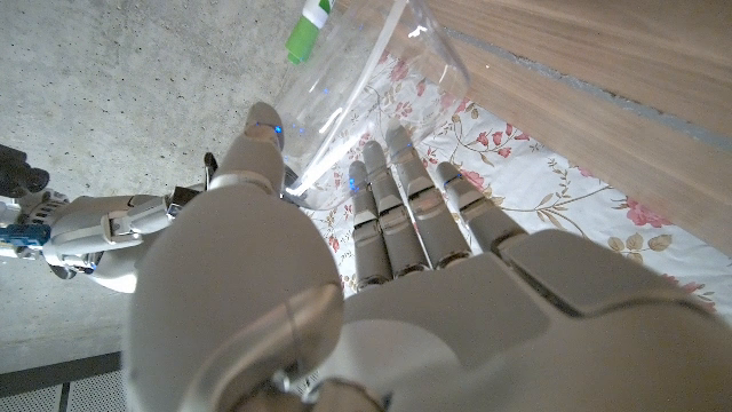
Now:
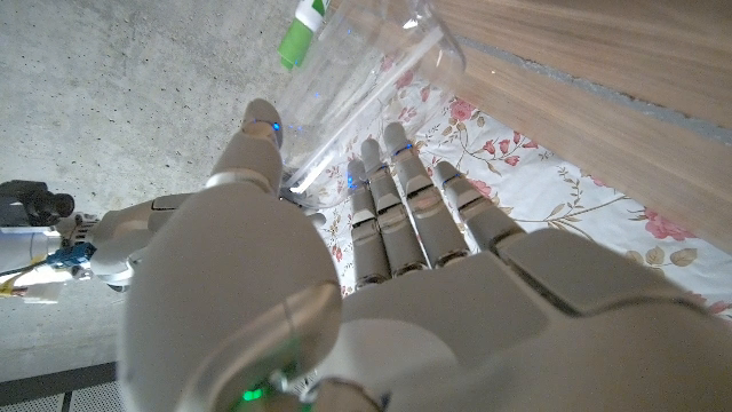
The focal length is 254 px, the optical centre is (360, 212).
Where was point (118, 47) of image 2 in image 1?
[110, 35]
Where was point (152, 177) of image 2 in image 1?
[147, 168]
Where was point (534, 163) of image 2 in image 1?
[525, 154]
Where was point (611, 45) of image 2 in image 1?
[595, 46]
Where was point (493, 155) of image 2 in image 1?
[486, 146]
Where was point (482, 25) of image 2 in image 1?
[477, 22]
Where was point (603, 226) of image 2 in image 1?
[588, 214]
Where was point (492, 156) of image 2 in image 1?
[485, 147]
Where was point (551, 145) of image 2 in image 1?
[542, 137]
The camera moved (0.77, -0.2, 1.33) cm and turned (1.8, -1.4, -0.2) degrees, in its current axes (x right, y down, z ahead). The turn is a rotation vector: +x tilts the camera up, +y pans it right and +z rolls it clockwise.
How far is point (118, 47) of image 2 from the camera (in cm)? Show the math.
Match in image 1: (110, 35)
Lens distortion: small, but non-square pixels can throw off triangulation
Estimated depth ~ 55.4 cm
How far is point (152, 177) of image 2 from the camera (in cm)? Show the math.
Match in image 1: (147, 168)
Lens distortion: small
Without the rotation = (147, 168) rotated by (-1.8, 1.4, 0.2) degrees = (158, 176)
Shift in x = 158 - 152 = 6 px, too small to triangulate
Estimated depth ~ 74.4 cm
